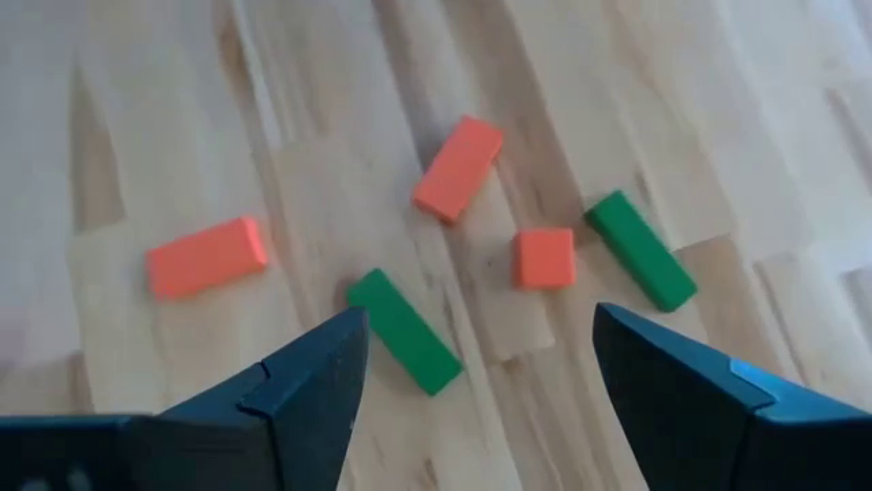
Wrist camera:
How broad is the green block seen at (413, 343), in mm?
24 mm.
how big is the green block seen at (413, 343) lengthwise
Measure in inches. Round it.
3 in.
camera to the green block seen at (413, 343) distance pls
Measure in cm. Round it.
25 cm.
